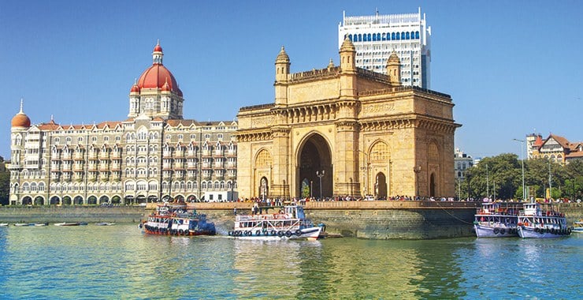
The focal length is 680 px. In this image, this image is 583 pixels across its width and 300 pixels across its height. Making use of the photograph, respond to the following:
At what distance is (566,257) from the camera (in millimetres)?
46344

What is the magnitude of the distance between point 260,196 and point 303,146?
313 inches

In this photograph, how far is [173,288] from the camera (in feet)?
111

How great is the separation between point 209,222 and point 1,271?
1129 inches

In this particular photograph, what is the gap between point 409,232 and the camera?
5694 centimetres

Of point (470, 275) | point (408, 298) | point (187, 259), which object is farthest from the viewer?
point (187, 259)

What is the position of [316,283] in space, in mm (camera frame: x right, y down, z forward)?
(1273, 6811, 35094)

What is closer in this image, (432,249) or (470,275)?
(470,275)

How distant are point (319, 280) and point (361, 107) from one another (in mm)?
33126

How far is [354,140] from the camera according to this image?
217ft

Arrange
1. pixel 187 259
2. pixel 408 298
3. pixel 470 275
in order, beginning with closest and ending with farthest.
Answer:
pixel 408 298 < pixel 470 275 < pixel 187 259

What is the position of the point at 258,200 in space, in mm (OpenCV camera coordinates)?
(-3358, 5138, 70250)

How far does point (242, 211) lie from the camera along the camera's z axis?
69.6 metres

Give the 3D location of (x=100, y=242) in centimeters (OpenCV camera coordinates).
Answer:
(-1708, 828, 6116)

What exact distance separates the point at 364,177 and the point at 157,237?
68.3 ft

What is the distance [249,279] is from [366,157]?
3163cm

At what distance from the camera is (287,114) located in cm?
7188

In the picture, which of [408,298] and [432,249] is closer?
[408,298]

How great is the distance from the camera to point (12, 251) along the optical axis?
54.2 metres

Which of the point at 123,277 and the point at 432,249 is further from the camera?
the point at 432,249

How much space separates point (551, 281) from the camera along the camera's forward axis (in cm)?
3600

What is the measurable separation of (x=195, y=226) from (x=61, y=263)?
22451 mm

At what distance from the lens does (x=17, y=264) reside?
45.2 metres
